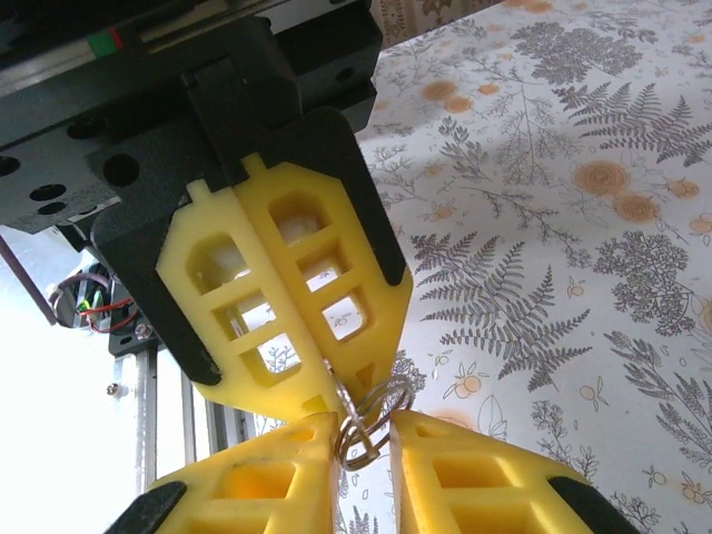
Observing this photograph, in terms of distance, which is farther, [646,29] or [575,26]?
[575,26]

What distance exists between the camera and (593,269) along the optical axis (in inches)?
12.03

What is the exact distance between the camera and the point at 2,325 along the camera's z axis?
435 mm

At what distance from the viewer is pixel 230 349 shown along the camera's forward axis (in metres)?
0.09

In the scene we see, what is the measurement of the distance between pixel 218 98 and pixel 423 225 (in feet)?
1.00

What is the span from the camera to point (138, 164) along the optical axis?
7.9cm

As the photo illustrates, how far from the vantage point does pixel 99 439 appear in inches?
12.63

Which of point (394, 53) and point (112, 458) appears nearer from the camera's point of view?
point (112, 458)

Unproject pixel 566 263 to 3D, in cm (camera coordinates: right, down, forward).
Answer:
(15.1, -0.3, 31.4)

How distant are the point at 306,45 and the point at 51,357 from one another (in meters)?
0.41

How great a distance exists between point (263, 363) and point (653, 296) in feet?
0.94

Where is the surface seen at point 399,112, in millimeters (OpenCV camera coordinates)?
(46, -172, 485)

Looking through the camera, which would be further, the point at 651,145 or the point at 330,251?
the point at 651,145

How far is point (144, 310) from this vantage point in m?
0.08

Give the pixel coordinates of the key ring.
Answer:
(376, 414)

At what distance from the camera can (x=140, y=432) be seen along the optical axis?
31.7 centimetres

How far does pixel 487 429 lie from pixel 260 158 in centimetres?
23.2

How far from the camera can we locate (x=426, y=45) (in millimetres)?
566
